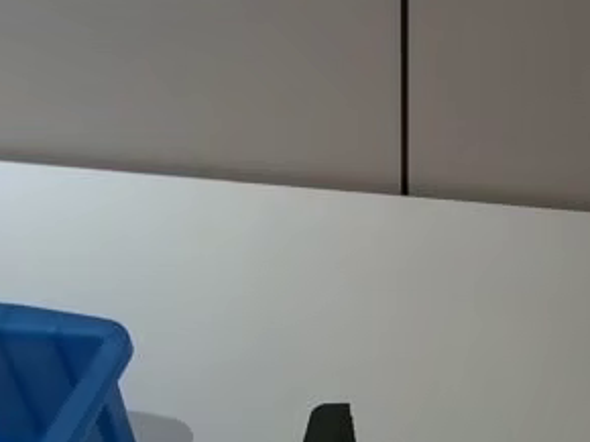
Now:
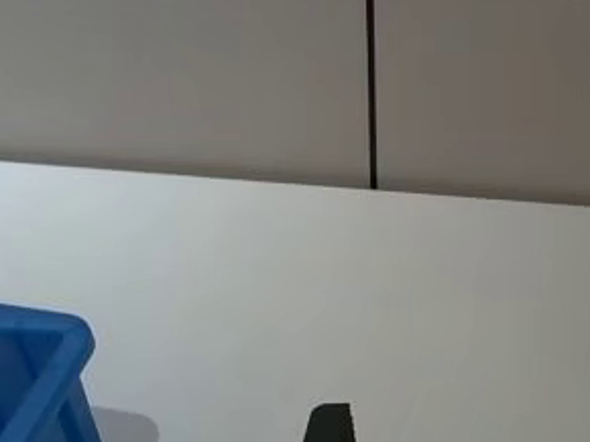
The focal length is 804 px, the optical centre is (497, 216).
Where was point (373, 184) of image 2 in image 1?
[404, 189]
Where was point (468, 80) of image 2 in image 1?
[501, 87]
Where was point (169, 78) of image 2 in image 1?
[204, 83]
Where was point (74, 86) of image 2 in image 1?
[110, 91]
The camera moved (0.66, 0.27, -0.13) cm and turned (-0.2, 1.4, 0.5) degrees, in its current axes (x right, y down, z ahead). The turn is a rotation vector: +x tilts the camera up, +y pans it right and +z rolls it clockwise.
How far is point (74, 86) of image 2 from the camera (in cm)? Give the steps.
Match in image 1: (110, 91)
Lens distortion: small
With the camera's turn undone = (110, 91) rotated by (0.2, -1.4, -0.5) degrees = (84, 90)
Shift in x = 84 - 74 = 10 px
Pixels from centre = 84 - 497 = -413 px
Depth = (focal length × move right - pixels from centre × move ahead) / shift = (804 × 0.66 - (-413) × (-0.13)) / 10 = (530.64 - 53.69) / 10 = 476.95 / 10 = 47.7 cm
